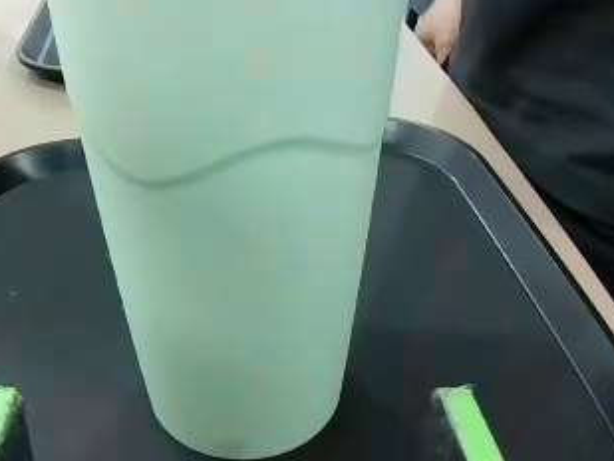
the surface at <62, 277> vs the surface at <364, 187> farther: The surface at <62, 277>.
estimated 3D distance, the surface at <569, 26> to the surface at <420, 314>: 18 cm.
the surface at <104, 352> distance from lens: 26 cm.
greater camera distance (the surface at <263, 422>, the surface at <420, 314>): The surface at <420, 314>.
the surface at <569, 26> distance from viewpoint: 35 cm.
the surface at <12, 76> depth value: 48 cm.
